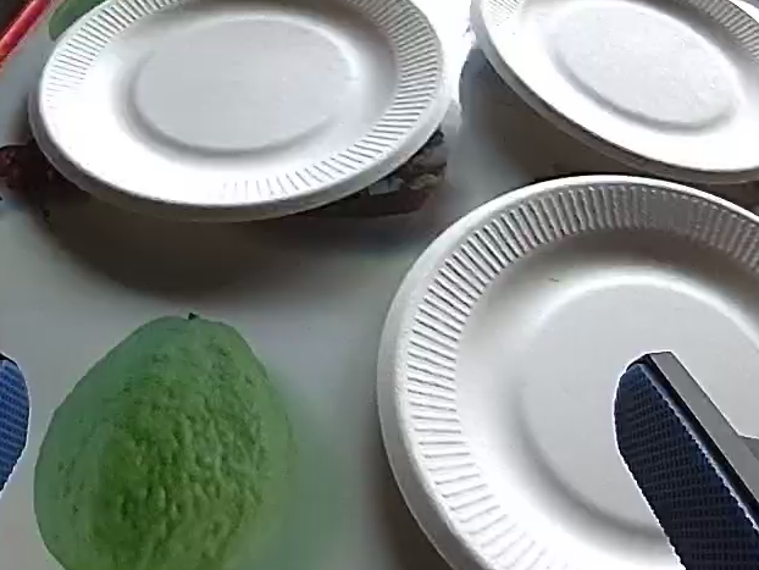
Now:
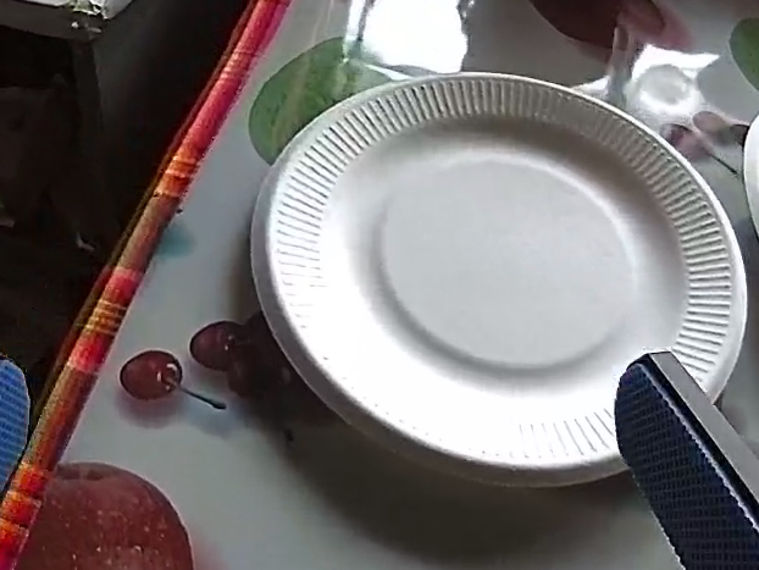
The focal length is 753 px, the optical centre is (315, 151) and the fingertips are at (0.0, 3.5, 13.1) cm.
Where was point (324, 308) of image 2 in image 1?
[80, 125]
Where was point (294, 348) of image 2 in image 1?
[49, 146]
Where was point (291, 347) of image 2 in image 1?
[47, 146]
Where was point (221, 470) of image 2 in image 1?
out of view
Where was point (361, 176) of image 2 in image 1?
[129, 40]
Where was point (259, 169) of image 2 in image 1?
[51, 49]
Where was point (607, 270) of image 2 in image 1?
[329, 80]
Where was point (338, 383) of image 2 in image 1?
[86, 170]
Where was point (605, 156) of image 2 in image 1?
[338, 3]
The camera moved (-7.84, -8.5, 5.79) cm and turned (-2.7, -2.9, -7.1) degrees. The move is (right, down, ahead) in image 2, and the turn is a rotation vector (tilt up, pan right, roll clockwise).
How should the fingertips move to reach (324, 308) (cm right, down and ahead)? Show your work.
Match in image 1: (80, 125)
Lens distortion: small
With the camera's turn undone = (80, 125) rotated by (2.7, 2.9, 7.1) degrees = (127, 64)
Shift in y = 64 − 308 = -244 px
Pixels from centre = 64 − 151 = -87 px
Depth = (focal length × move down − pixels from centre × move ahead) / shift = (753 × (-8.5) − (-87) × 5.79) / (-244) = (-6400.5 − (-503.73)) / (-244) = -5896.77 / (-244) = 24.2 cm
Right of the camera = (x − centre x) × depth / focal length = (324 − 315) × 24.2 / 753 = 0.3 cm
Down from the camera = (y − centre y) × depth / focal length = (308 − 151) × 24.2 / 753 = 5.0 cm
Offset = (right, down, depth) − fingertips = (0.3, 5.0, 24.2) − (0.0, 3.5, 13.1) = (0.3, 1.5, 11.1) cm
Between the fingers? no
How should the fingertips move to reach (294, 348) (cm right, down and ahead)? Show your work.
Match in image 1: (49, 146)
Lens distortion: small
With the camera's turn undone = (49, 146) rotated by (2.7, 2.9, 7.1) degrees = (95, 81)
Shift in y = 81 − 348 = -267 px
Pixels from centre = 81 − 151 = -70 px
Depth = (focal length × move down − pixels from centre × move ahead) / shift = (753 × (-8.5) − (-70) × 5.79) / (-267) = (-6400.5 − (-405.3)) / (-267) = -5995.2 / (-267) = 22.5 cm
Right of the camera = (x − centre x) × depth / focal length = (294 − 315) × 22.5 / 753 = -0.6 cm
Down from the camera = (y − centre y) × depth / focal length = (348 − 151) × 22.5 / 753 = 5.9 cm
Offset = (right, down, depth) − fingertips = (-0.6, 5.9, 22.5) − (0.0, 3.5, 13.1) = (-0.6, 2.4, 9.4) cm
Between the fingers? no
